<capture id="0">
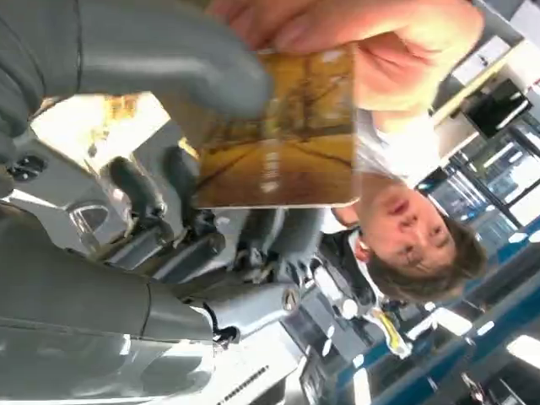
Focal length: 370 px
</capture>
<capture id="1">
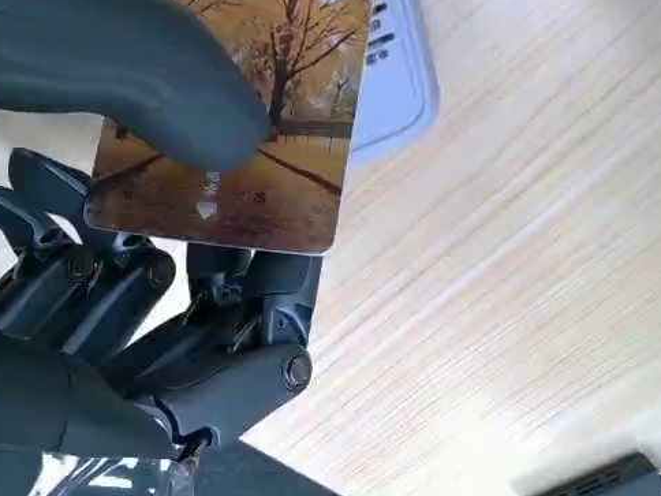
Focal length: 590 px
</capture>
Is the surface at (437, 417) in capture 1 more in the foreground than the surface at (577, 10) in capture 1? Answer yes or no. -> no
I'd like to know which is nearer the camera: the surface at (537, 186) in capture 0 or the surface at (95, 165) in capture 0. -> the surface at (95, 165) in capture 0
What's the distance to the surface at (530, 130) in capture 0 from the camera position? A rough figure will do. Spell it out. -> fifteen feet
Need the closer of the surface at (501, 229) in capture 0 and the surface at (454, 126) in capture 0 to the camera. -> the surface at (454, 126) in capture 0
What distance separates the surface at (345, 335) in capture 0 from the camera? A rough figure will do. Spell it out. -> seventeen feet
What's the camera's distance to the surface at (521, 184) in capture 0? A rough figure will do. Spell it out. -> fifteen feet
